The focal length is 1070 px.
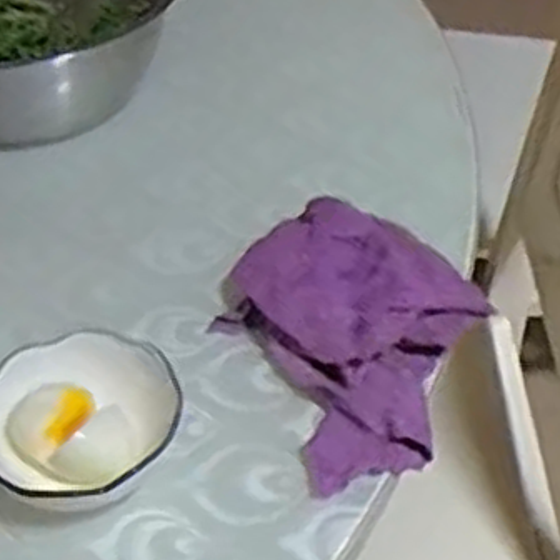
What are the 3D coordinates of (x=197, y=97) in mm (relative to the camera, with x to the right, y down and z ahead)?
(-62, -137, 797)

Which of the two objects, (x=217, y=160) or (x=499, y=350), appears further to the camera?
(x=499, y=350)

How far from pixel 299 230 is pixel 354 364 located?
109 millimetres

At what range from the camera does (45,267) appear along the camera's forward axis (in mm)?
668

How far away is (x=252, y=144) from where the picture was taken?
2.486 feet

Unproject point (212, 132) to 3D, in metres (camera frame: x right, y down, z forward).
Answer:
(-0.049, -0.106, 0.767)

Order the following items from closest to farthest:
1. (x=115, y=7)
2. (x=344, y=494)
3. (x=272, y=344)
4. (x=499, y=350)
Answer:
(x=344, y=494) → (x=272, y=344) → (x=115, y=7) → (x=499, y=350)

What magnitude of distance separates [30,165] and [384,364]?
32.3cm

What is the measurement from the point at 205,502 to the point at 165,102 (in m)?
0.35

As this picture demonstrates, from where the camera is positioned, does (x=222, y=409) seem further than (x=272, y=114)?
No

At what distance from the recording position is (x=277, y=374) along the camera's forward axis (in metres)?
0.60

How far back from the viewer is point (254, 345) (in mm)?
620

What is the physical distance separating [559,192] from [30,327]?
0.50m

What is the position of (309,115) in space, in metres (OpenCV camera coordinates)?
(0.022, -0.121, 0.786)

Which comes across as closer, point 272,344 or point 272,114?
point 272,344

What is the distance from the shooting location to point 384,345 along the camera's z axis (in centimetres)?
58.7

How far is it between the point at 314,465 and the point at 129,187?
10.31 inches

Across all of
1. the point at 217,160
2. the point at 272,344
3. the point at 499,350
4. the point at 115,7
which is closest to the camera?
the point at 272,344

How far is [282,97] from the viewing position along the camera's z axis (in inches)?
31.60

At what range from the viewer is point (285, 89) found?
0.81 meters

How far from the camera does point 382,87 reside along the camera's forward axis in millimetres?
799

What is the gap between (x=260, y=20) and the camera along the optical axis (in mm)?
873

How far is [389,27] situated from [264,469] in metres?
0.42
